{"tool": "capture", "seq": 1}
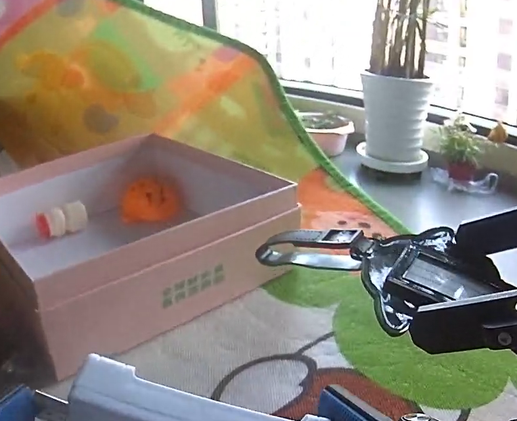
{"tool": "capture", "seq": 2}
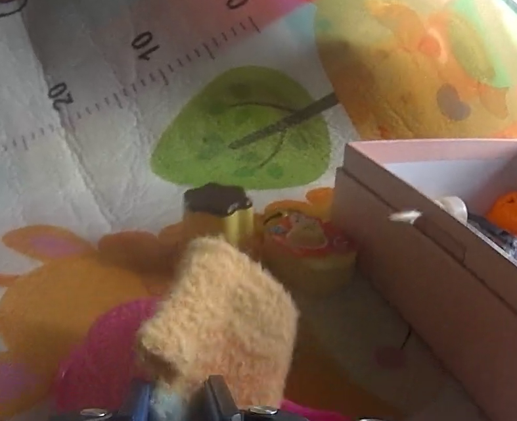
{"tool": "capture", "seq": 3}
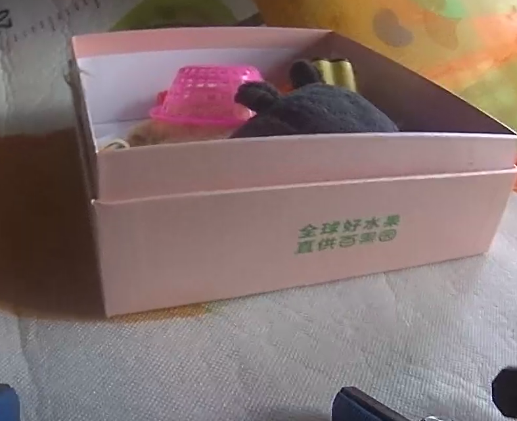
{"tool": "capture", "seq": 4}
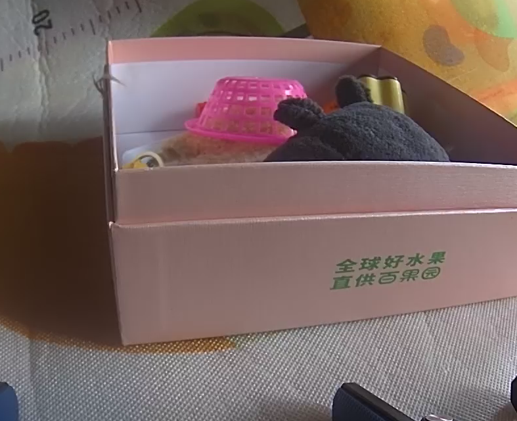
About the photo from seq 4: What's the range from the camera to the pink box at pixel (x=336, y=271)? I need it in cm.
17.1 cm
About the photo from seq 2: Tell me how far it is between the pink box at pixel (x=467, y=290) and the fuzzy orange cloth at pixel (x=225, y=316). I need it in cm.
11.8 cm
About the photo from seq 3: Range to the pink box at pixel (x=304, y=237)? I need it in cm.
19.1 cm
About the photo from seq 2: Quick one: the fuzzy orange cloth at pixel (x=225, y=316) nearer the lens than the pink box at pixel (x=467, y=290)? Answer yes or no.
yes
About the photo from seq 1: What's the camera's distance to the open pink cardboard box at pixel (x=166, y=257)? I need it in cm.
28.3 cm
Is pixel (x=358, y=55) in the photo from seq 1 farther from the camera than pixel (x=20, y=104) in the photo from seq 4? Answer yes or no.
yes
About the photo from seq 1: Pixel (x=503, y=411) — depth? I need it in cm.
23.3 cm
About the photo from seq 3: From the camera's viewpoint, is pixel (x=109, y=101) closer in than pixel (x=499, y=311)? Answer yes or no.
no
